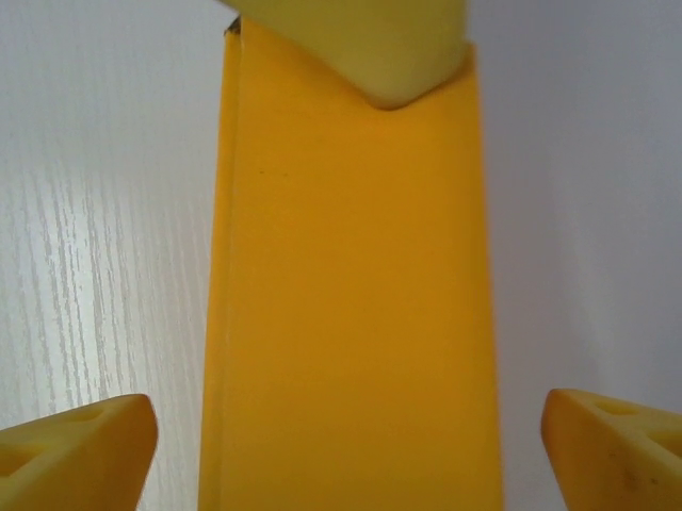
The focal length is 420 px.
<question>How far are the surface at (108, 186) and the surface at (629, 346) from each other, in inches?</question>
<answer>8</answer>
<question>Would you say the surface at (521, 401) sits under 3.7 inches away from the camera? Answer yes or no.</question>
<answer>no</answer>
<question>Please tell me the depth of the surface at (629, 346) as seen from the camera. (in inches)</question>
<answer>6</answer>
